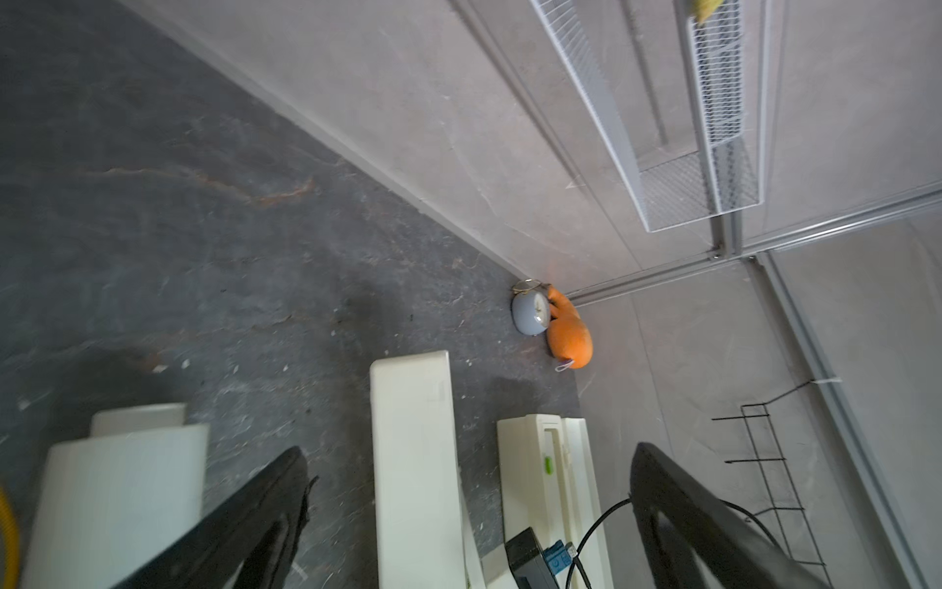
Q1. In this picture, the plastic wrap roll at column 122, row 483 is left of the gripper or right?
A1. Left.

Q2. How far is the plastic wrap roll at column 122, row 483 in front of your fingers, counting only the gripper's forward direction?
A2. Approx. 43 mm.

